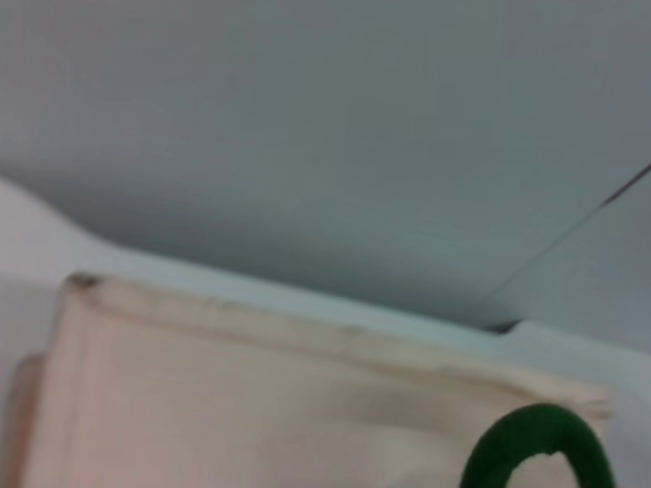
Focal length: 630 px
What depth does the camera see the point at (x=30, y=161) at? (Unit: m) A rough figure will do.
0.30 m.
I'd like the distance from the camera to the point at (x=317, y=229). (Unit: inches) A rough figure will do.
15 in.
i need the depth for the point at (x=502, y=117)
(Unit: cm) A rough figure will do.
32 cm.
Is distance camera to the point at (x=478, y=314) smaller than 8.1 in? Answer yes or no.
No.
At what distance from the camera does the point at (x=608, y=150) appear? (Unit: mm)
353 mm.
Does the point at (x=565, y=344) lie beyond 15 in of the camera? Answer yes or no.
Yes.
